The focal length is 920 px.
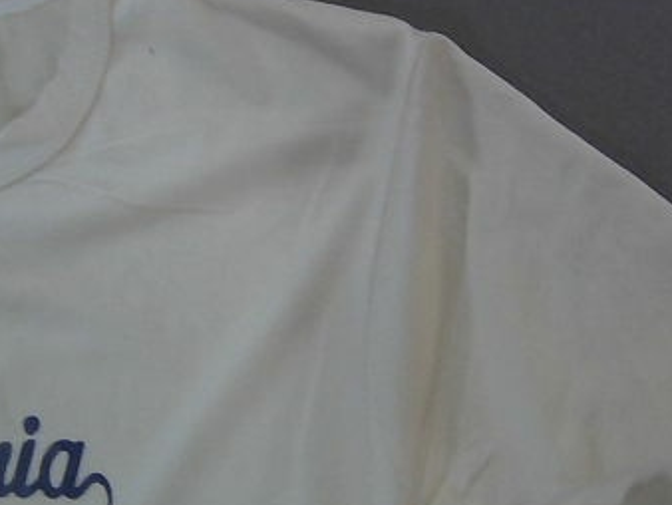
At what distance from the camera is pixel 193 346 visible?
12.01 inches

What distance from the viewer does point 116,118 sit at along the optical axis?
1.039 ft

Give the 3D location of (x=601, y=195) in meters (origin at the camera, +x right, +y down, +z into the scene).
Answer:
(0.079, -0.017, 0.270)

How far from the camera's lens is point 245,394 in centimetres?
29.8

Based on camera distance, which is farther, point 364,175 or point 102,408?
point 102,408

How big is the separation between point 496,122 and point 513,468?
10.4 centimetres

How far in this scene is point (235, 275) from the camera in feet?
0.982

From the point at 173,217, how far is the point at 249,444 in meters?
0.078

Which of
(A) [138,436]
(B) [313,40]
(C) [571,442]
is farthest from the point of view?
(A) [138,436]

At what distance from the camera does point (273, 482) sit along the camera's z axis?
0.292 meters

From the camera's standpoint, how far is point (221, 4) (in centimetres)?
30.2

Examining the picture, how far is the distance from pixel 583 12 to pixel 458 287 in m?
0.091

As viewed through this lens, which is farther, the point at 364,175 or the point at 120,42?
the point at 120,42

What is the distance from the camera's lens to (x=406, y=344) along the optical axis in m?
0.278

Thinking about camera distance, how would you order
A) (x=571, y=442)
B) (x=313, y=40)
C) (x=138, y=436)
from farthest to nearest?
(x=138, y=436)
(x=313, y=40)
(x=571, y=442)

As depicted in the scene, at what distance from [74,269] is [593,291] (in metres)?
0.174

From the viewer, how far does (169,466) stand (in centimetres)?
30.7

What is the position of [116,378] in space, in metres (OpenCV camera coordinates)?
(-0.074, 0.043, 0.315)

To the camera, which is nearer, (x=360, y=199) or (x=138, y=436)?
(x=360, y=199)

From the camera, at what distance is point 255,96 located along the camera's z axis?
0.983 ft

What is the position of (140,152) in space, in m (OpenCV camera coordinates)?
(-0.066, -0.034, 0.313)

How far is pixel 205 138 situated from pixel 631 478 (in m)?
0.168

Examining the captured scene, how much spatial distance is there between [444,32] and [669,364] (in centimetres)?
12.1
